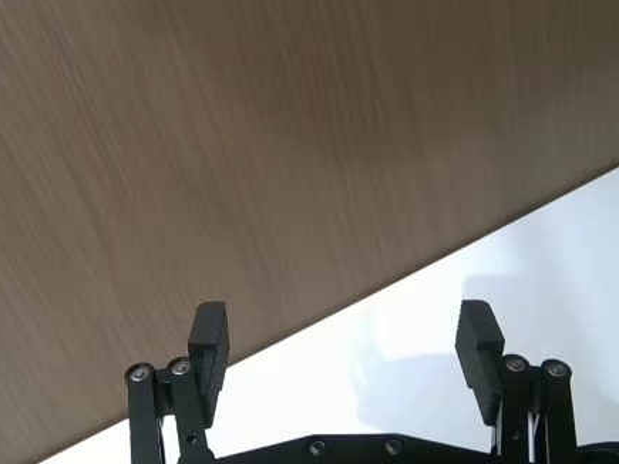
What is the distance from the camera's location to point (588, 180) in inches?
20.32

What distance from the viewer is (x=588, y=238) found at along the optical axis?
437 mm

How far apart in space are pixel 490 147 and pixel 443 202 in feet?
0.20

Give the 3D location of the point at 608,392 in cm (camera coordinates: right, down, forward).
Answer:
(16.6, 8.9, 31.0)

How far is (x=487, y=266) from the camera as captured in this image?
442mm

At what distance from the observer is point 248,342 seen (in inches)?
16.80

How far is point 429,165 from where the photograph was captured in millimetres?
438

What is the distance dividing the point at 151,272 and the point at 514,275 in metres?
0.27

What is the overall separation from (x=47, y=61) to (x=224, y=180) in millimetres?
126

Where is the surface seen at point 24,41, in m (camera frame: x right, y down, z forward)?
(-0.156, -0.104, 0.304)

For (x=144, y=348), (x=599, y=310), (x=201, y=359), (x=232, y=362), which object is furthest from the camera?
(x=232, y=362)

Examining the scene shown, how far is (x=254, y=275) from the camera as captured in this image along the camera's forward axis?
1.344 ft

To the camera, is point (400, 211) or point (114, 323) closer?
point (114, 323)

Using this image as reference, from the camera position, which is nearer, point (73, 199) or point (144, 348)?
point (73, 199)

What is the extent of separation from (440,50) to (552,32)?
111 millimetres

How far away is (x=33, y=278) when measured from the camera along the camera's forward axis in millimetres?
349

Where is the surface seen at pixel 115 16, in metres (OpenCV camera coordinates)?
(-0.111, -0.123, 0.316)

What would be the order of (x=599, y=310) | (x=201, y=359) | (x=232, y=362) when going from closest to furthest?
(x=201, y=359) → (x=599, y=310) → (x=232, y=362)

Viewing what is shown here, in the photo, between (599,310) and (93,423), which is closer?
(599,310)

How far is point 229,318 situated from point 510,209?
0.852 ft

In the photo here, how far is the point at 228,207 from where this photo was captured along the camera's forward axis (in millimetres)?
384

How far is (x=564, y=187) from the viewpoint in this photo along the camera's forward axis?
506 mm

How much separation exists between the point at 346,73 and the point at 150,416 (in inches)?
11.47
